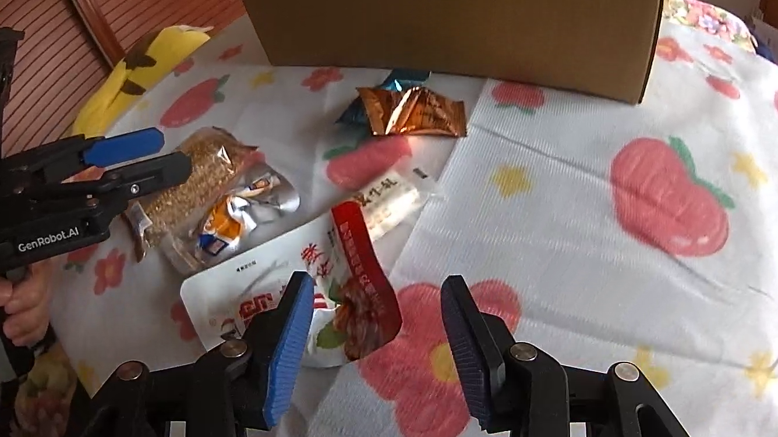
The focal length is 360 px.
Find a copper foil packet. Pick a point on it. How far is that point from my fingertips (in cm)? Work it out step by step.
Where the fingertips would meet: pixel (378, 287), depth: about 12.9 cm
Copper foil packet: pixel (412, 112), depth: about 19.6 cm
Forward = object depth - fingertip depth = 19.6 - 12.9 = 6.7 cm
Right of the fingertips: about 1.9 cm
Down from the fingertips: about -7.9 cm
Total distance = sqrt(forward^2 + right^2 + down^2) = sqrt(6.7^2 + 1.9^2 + (-7.9)^2) = 10.5 cm
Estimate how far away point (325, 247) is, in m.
0.151
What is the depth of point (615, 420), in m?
0.050
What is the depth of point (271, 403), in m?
0.065
